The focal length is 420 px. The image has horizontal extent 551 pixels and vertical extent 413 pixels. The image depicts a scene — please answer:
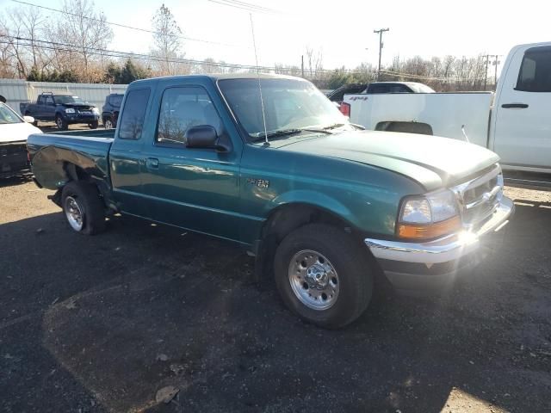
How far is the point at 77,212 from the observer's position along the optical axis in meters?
5.72

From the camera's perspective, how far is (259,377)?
277 cm

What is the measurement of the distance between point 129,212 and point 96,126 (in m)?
18.7

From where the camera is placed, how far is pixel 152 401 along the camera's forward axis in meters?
2.58

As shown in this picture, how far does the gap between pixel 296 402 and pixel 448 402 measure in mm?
905

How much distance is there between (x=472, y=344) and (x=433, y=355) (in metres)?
0.34

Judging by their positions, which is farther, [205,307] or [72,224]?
[72,224]

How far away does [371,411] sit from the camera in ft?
7.99

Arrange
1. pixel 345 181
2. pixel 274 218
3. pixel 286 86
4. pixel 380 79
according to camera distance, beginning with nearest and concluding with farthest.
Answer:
pixel 345 181 < pixel 274 218 < pixel 286 86 < pixel 380 79

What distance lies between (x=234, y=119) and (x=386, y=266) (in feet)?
5.83

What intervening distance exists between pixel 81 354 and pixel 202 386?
40.3 inches

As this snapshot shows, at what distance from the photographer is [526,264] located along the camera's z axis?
14.1 feet

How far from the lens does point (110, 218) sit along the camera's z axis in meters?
6.15

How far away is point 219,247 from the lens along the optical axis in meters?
5.02

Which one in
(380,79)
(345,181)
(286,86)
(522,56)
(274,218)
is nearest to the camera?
(345,181)

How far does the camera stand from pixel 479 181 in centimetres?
326

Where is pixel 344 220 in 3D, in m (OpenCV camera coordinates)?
(0.49, 0.10, 2.96)

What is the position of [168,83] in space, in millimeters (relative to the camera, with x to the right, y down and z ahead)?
(-1076, -1232, 4184)

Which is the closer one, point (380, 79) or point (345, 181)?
point (345, 181)

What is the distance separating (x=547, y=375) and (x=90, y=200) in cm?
503

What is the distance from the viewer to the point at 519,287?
3838 millimetres

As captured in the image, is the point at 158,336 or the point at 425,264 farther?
the point at 158,336

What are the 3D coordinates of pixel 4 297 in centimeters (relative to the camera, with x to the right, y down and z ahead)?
(-259, 87, 399)
